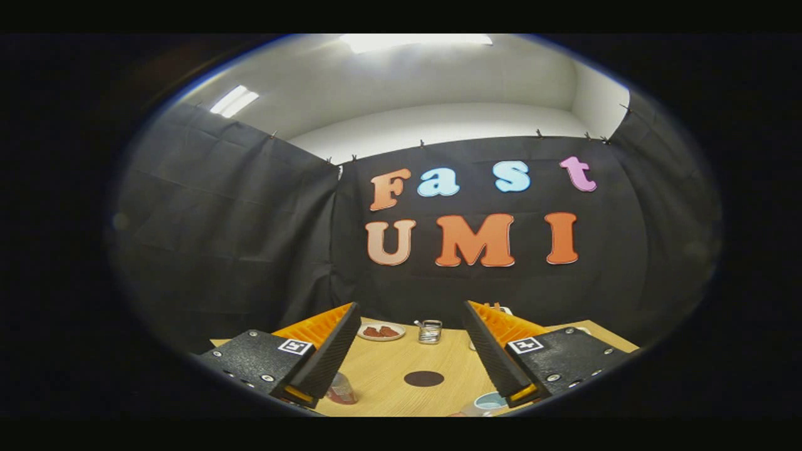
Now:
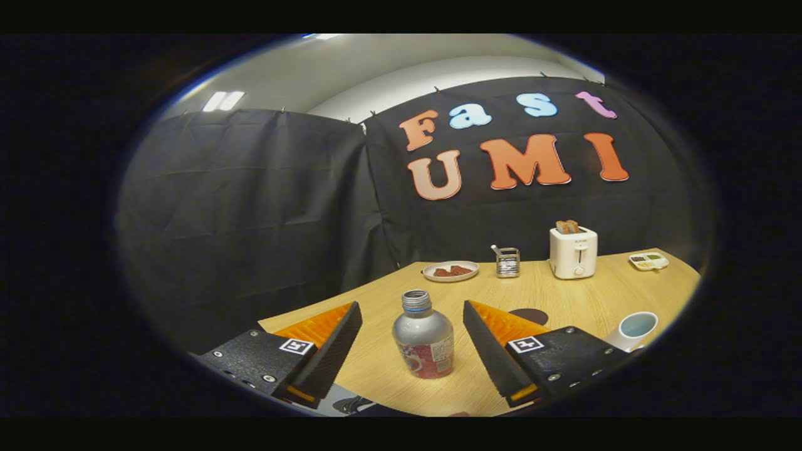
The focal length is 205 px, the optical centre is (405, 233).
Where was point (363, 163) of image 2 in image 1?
[327, 211]
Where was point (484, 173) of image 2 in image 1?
[433, 248]
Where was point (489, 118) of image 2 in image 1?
[456, 188]
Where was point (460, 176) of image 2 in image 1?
[410, 247]
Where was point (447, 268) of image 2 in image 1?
[378, 328]
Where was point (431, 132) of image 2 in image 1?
[397, 195]
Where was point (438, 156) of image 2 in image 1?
[396, 223]
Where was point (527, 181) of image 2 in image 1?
[471, 262]
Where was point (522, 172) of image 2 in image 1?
[468, 252]
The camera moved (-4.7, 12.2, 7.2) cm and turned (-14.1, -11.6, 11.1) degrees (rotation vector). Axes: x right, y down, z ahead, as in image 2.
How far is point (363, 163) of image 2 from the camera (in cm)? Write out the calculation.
Same point in image 1: (327, 211)
Lens distortion: too large to triangulate
Depth by eye ≈ 136.7 cm
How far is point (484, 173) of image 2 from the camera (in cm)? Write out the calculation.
Same point in image 1: (433, 248)
Lens distortion: too large to triangulate
Depth by eye ≈ 95.1 cm
